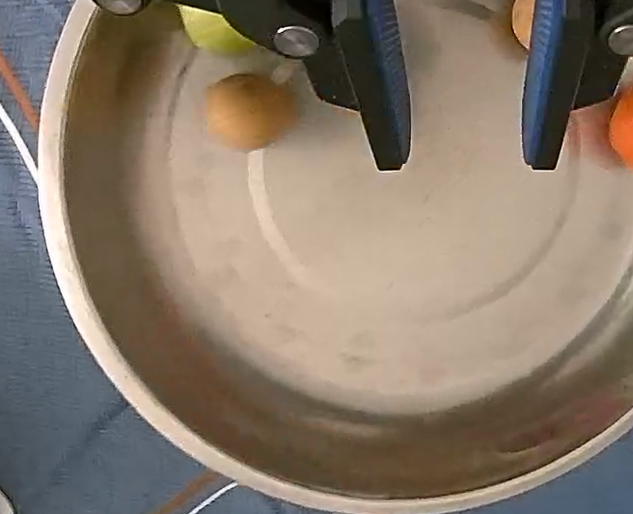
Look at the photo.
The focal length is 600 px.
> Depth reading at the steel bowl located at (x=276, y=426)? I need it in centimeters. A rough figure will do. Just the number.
20
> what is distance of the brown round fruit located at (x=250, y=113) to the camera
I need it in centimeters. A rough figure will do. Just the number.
17
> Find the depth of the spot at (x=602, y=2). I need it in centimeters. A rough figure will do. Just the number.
7
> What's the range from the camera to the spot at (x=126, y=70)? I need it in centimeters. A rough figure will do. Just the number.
17
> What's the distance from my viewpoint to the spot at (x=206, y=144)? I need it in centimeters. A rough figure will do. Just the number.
19
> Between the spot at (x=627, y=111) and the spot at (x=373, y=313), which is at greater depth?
spot at (x=373, y=313)
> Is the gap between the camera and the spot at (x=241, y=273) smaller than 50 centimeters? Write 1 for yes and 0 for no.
1
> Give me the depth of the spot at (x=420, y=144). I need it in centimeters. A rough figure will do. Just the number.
19
